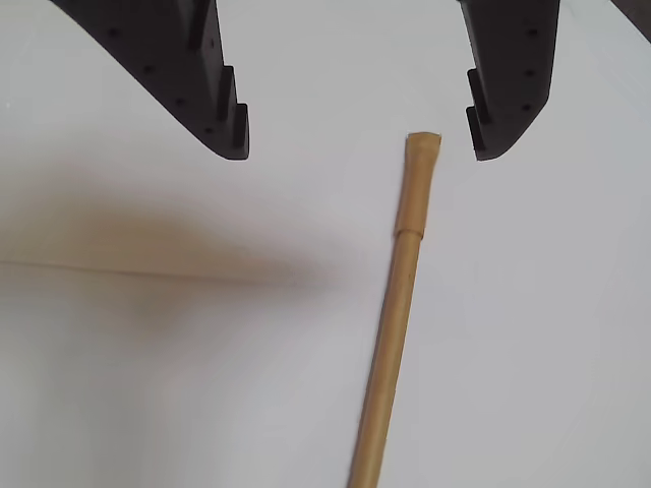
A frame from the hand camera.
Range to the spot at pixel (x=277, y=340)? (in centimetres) 19.1 centimetres
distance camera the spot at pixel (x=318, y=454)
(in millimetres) 183 millimetres
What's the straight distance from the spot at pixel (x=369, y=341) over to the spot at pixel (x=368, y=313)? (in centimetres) 2.1 centimetres
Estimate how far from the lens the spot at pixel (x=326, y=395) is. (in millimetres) 189 millimetres
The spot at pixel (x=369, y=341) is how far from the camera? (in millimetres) 198 millimetres
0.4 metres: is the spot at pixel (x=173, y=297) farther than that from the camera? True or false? false
